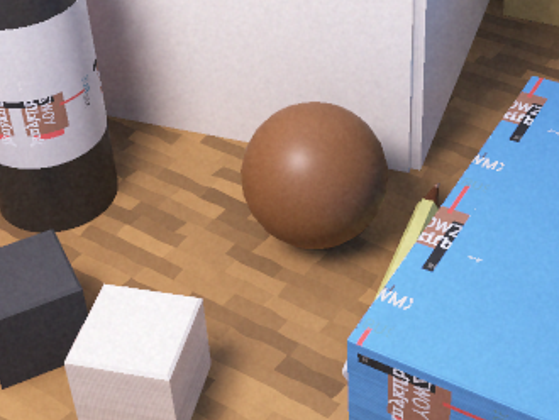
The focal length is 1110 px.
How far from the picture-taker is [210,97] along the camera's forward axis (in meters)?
0.569

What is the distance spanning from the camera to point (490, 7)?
667mm

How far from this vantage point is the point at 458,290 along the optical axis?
16.45 inches

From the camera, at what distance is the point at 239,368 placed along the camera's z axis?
46.7 cm

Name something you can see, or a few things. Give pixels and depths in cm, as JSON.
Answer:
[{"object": "cube", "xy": [26, 305], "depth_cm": 44.3}]

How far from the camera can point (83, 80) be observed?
19.50 inches

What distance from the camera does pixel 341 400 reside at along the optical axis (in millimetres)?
452

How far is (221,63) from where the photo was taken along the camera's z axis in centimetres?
55.1

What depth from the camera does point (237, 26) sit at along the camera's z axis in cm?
53.2

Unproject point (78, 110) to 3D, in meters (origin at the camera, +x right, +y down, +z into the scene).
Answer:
(-0.091, -0.045, 0.500)
